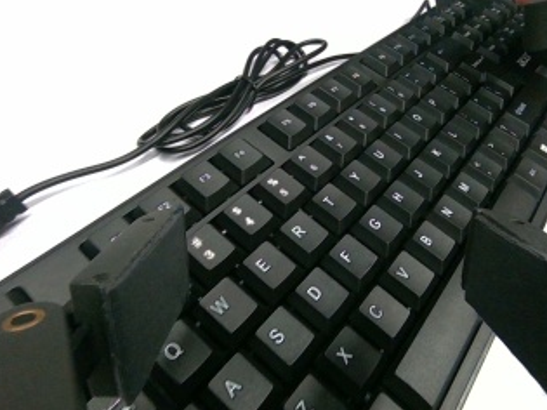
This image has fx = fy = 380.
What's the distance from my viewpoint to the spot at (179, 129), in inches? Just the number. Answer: 7.3
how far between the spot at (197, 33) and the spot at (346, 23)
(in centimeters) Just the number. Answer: 10.8
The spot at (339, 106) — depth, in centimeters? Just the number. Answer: 18.3
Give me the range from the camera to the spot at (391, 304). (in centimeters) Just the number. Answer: 12.4
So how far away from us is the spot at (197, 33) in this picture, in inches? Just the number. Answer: 9.7
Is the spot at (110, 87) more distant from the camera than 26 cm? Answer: no
